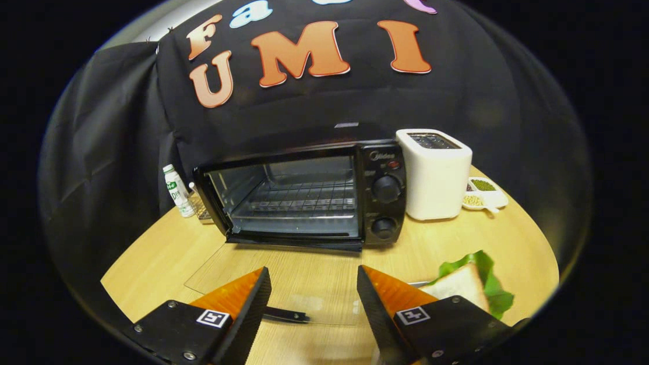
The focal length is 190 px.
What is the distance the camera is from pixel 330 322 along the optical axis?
0.180 meters

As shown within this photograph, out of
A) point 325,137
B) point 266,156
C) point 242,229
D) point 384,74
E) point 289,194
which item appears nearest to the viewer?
point 266,156

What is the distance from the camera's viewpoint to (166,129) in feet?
2.375

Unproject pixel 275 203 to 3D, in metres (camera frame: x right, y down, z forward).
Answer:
(-0.105, 0.052, 0.401)

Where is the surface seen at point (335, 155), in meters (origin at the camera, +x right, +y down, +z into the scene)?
(0.014, -0.037, 0.229)

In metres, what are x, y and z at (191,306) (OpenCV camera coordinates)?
(-0.066, 0.071, 0.057)

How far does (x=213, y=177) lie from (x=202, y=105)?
0.681 metres

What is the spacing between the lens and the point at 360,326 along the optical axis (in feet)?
0.552

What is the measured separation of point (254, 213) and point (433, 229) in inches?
14.04

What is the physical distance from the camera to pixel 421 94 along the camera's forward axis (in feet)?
1.770

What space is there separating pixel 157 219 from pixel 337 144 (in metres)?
1.062

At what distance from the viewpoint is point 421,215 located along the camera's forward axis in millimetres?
328

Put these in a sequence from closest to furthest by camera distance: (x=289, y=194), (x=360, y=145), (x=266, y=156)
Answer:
(x=360, y=145) < (x=266, y=156) < (x=289, y=194)

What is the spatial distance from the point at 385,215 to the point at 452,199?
0.543ft

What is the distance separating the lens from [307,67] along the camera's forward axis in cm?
56.0

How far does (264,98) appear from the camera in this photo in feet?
2.104

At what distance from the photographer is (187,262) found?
299mm

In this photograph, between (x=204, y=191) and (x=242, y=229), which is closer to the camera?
(x=204, y=191)

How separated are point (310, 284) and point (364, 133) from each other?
272mm

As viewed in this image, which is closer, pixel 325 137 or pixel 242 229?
pixel 325 137

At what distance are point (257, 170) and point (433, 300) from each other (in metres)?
0.456

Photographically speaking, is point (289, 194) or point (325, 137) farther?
point (289, 194)

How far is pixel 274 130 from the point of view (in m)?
0.703
